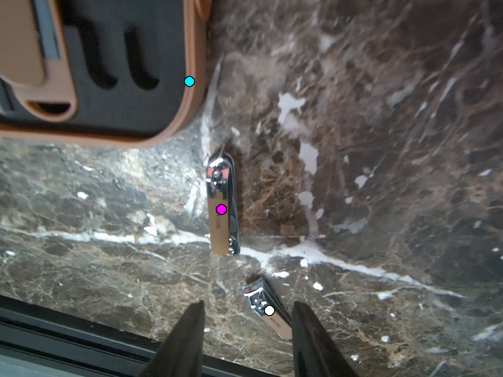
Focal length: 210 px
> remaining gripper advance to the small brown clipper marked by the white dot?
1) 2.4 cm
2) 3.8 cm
1)
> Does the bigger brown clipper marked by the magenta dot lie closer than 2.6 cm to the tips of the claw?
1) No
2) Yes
1)
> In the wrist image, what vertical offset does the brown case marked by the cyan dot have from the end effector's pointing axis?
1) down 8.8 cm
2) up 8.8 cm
2)
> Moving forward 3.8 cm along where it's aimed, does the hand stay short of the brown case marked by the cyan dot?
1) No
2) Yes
1)
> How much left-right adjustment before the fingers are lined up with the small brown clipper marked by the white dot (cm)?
Right 1.3 cm.
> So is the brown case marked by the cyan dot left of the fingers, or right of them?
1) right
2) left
2)
